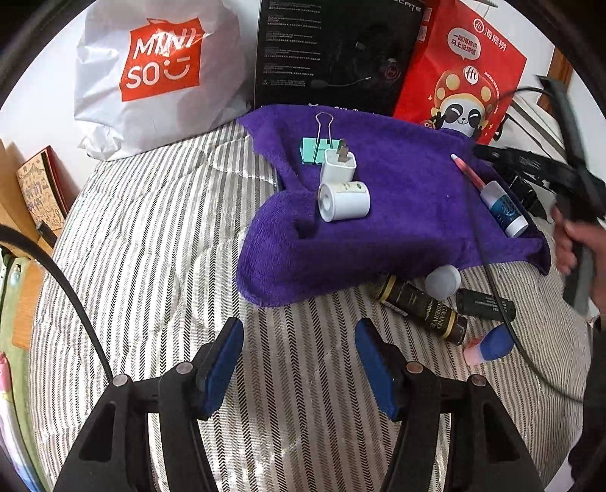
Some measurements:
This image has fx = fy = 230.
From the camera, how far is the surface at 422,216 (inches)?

It's about 7.7 inches away.

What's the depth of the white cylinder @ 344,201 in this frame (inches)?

I'd estimate 6.2 inches.

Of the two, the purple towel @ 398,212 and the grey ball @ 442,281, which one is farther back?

I think the purple towel.

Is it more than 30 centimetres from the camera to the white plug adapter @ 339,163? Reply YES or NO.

NO.

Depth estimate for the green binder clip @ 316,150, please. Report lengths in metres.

0.205 metres from the camera.

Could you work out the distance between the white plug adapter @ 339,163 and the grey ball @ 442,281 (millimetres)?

Best guess: 121 millimetres.

